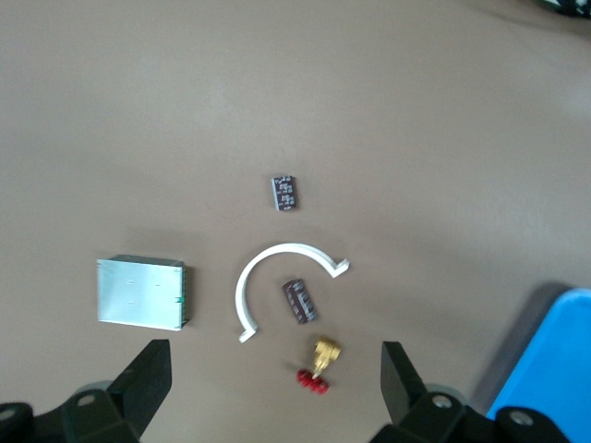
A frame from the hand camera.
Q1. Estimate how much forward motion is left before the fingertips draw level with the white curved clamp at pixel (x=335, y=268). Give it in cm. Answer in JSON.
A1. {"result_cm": 35.1}

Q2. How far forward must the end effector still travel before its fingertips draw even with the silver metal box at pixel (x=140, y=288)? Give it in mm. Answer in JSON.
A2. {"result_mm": 359}

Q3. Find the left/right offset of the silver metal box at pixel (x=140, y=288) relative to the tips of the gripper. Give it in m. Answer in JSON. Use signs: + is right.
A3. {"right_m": -0.224}

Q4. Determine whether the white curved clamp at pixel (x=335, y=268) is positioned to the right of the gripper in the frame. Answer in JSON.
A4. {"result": true}

